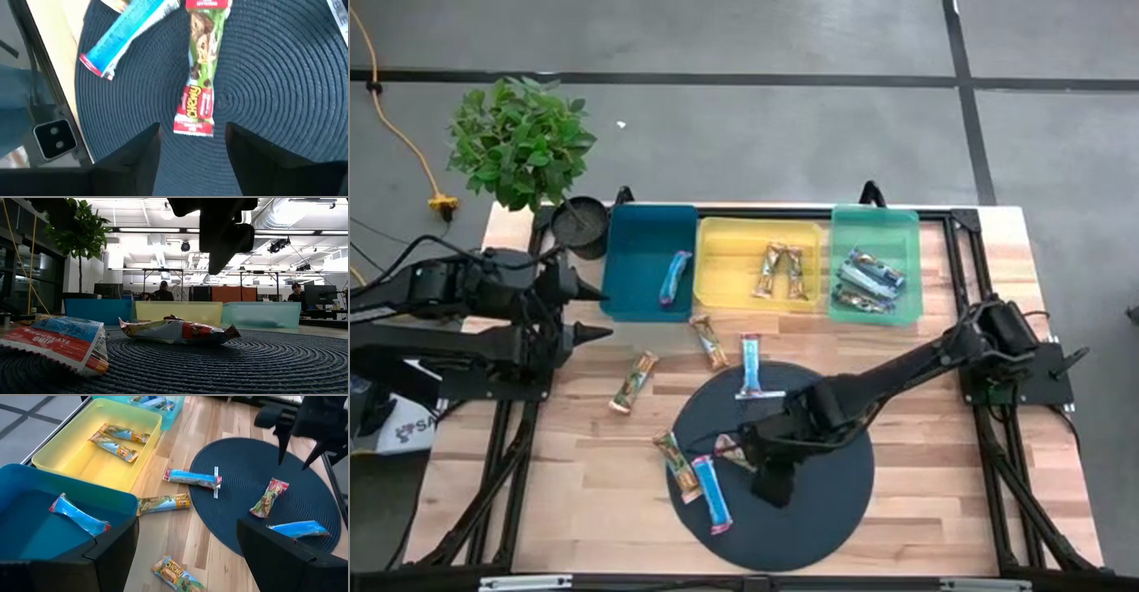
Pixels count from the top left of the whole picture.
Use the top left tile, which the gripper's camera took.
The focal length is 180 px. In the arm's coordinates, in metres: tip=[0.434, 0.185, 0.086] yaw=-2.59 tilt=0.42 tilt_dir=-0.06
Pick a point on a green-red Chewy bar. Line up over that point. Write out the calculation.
Green-red Chewy bar: at (198, 70)
Spot straight below the gripper: (210, 109)
Error right in the image ≈ -0.012 m
Error up in the image ≈ 0.036 m
Image right, in the arm's axes = (cos(yaw), sin(yaw)) = (cos(-2.59), sin(-2.59)) = (-0.852, -0.524)
Image up, in the arm's axes = (-sin(yaw), cos(yaw)) = (0.524, -0.852)
Move = error right · image right + error up · image up = -0.012 · (-0.852, -0.524) + 0.036 · (0.524, -0.852) = (0.029, -0.024) m
Goal = tip + move = (0.434, 0.185) + (0.029, -0.024) = (0.463, 0.161) m
Length of the move = √(0.029² + (-0.024)²) = 0.038 m
Lined up to begin with (within 0.02 m)? 0.038 ≥ 0.02, so no
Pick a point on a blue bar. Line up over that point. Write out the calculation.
Blue bar: at (127, 33)
Spot straight below the gripper: (210, 109)
Error right in the image ≈ -0.085 m
Error up in the image ≈ 0.074 m
Image right, in the arm's axes = (cos(yaw), sin(yaw)) = (cos(-2.59), sin(-2.59)) = (-0.852, -0.524)
Image up, in the arm's axes = (-sin(yaw), cos(yaw)) = (0.524, -0.852)
Move = error right · image right + error up · image up = -0.085 · (-0.852, -0.524) + 0.074 · (0.524, -0.852) = (0.111, -0.019) m
Goal = tip + move = (0.434, 0.185) + (0.111, -0.019) = (0.545, 0.166) m
Length of the move = √(0.111² + (-0.019)²) = 0.113 m
Lined up to begin with (within 0.02 m)? 0.113 ≥ 0.02, so no
